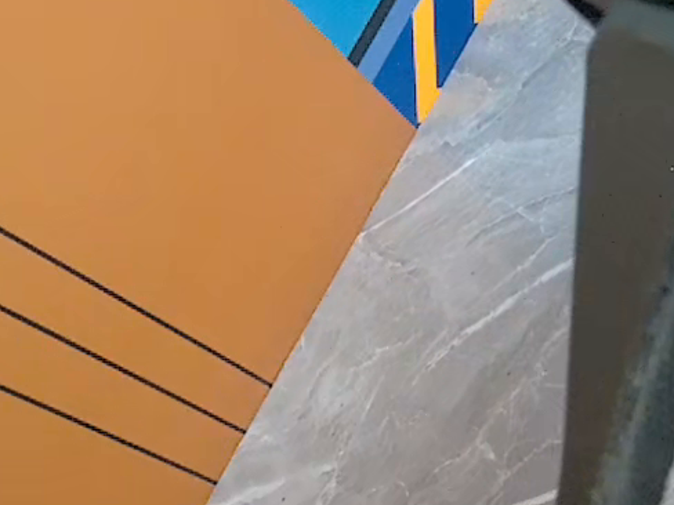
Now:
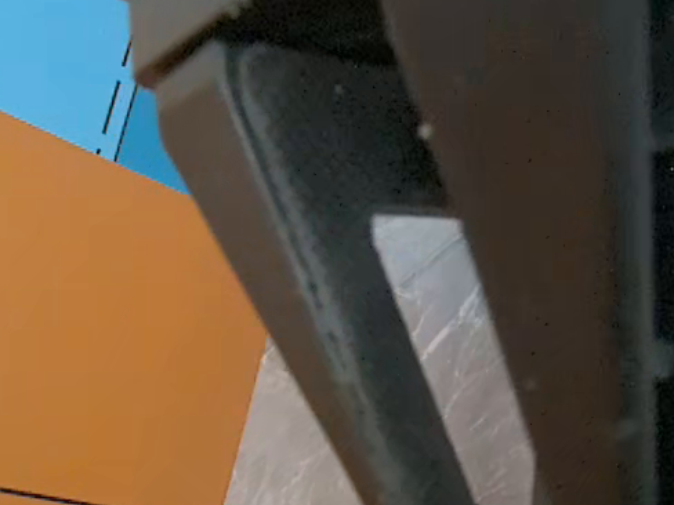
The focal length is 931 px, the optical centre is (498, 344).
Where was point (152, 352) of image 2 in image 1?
[259, 192]
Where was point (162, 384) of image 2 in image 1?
[259, 227]
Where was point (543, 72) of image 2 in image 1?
moved
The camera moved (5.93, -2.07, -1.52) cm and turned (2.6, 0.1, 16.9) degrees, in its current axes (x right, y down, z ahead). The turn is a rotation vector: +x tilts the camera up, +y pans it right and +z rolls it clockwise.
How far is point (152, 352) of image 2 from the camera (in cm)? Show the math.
In image 1: (259, 192)
Lens distortion: small, but non-square pixels can throw off triangulation
Depth by eye: about 62.5 cm
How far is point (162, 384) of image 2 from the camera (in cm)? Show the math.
In image 1: (259, 227)
Lens distortion: small, but non-square pixels can throw off triangulation
Depth by eye: about 63.2 cm
